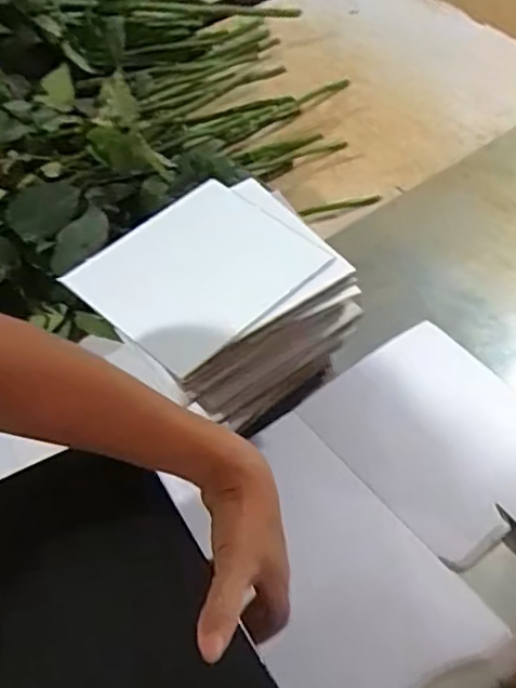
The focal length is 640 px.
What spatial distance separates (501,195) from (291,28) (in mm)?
479

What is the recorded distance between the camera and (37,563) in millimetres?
433

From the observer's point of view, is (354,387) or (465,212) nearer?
(354,387)

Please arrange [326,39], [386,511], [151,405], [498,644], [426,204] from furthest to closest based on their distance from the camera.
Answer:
[326,39]
[426,204]
[386,511]
[498,644]
[151,405]

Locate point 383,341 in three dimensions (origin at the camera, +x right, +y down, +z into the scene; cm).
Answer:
(13.8, -0.2, 69.5)

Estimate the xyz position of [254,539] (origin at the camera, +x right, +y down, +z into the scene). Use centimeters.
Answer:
(-0.2, 11.7, 37.5)

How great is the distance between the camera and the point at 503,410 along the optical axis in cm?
61.8

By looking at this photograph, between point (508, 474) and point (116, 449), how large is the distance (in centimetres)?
37.0

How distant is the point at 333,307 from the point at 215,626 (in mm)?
320

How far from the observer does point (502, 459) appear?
58.4 cm

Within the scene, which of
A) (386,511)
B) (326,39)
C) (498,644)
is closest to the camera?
(498,644)

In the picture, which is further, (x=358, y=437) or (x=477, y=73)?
(x=477, y=73)

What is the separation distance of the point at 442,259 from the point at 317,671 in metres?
0.489

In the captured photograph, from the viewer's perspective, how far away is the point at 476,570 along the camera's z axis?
0.520 m

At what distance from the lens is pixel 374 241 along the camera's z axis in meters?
0.789

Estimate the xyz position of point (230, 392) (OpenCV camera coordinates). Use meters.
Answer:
(-0.023, 0.045, 0.585)

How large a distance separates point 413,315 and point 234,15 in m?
0.637

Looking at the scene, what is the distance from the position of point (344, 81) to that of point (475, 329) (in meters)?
0.506

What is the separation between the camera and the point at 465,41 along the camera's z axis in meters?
1.109

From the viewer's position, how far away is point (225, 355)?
547 millimetres

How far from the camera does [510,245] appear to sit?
2.512ft

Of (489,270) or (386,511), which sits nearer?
(386,511)

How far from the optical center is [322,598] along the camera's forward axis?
0.527 meters
